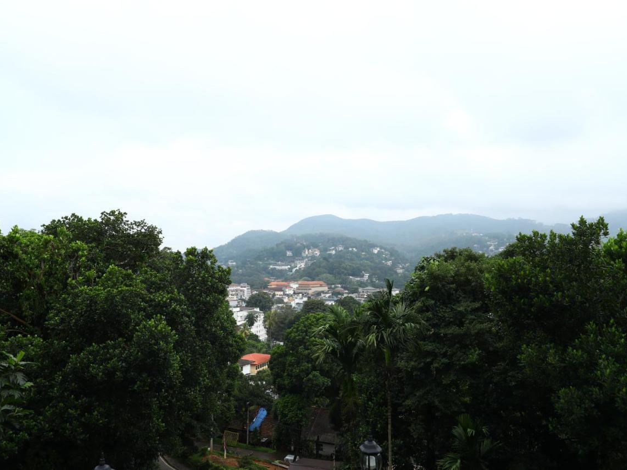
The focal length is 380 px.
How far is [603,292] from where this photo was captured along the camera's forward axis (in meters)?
8.29

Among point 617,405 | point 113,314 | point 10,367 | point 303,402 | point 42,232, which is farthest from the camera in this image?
point 303,402

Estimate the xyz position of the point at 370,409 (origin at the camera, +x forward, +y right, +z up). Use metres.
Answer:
(11.91, 1.75, -5.42)

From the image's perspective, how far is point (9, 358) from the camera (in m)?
8.25

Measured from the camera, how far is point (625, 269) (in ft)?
27.5

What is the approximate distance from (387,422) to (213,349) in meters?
6.32

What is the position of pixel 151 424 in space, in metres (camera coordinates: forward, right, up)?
(9.65, -4.10, -4.81)

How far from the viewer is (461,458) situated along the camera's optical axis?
30.4 ft

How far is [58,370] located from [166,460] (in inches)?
537

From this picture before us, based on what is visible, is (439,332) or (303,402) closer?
(439,332)

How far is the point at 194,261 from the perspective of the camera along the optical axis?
41.0 ft

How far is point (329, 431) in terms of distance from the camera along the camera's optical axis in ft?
75.2

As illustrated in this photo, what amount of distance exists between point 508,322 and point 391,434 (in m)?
4.85

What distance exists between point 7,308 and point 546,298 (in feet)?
45.5

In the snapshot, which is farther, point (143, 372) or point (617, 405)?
point (143, 372)

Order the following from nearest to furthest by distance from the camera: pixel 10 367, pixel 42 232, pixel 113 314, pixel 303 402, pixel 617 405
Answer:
pixel 617 405 < pixel 10 367 < pixel 113 314 < pixel 42 232 < pixel 303 402

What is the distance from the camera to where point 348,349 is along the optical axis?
31.9 ft

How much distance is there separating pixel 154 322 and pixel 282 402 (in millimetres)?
15067

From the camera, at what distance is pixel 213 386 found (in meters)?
13.8

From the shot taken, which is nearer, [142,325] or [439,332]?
[142,325]

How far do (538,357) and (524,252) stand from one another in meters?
3.04

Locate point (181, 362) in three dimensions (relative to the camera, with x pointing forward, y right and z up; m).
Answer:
(11.07, -3.83, -3.70)

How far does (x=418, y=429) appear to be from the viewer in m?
10.6
